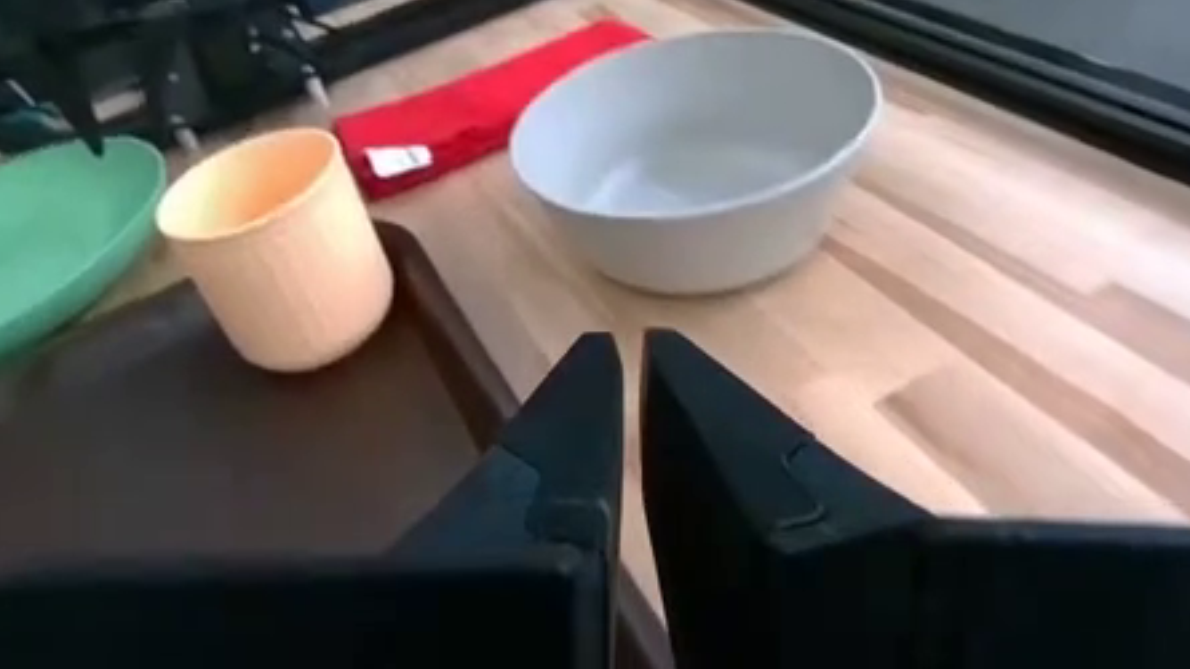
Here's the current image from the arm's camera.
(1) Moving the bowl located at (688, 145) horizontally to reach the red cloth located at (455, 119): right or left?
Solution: left
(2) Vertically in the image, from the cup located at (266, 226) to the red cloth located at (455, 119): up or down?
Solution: up
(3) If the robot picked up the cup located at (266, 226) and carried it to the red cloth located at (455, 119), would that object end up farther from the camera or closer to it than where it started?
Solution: farther
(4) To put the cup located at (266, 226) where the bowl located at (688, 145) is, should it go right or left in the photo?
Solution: right
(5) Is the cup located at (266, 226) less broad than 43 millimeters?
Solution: no
